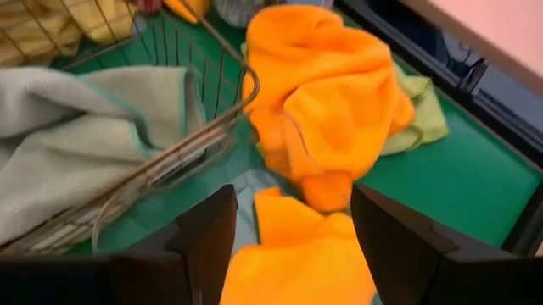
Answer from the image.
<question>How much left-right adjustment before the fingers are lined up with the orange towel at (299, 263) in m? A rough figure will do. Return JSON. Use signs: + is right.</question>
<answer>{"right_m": 0.01}</answer>
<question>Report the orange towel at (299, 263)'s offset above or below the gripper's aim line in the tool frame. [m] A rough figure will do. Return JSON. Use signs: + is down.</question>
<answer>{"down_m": 0.09}</answer>
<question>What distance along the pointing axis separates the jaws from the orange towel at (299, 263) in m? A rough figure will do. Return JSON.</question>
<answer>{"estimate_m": 0.06}</answer>
